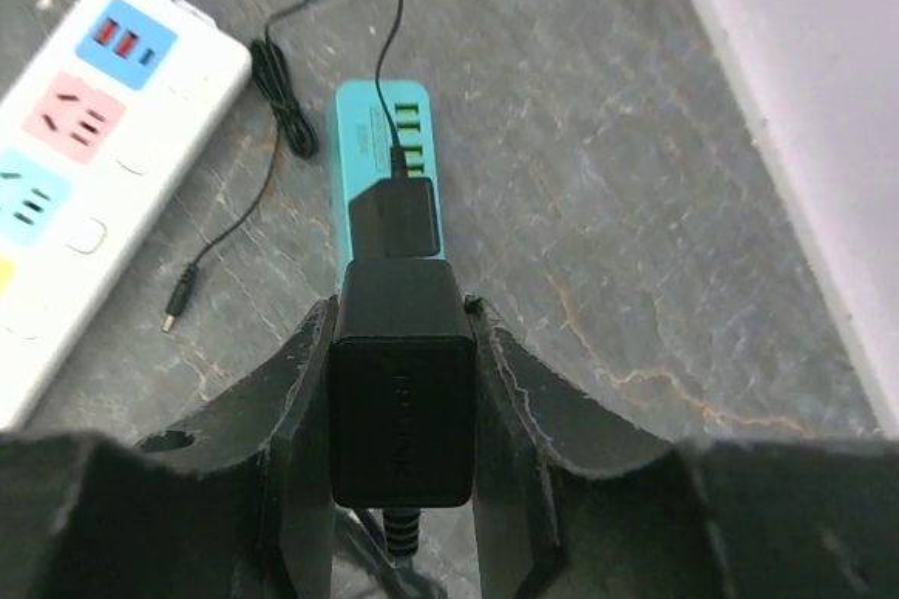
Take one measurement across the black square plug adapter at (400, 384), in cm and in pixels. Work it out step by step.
Physical span ~ 5.3 cm
Edges: (400, 258), (400, 507)
Span in pixels = 507 - 258 = 249 px
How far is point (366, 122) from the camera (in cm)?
33.2
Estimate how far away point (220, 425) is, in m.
0.08
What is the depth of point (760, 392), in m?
0.42
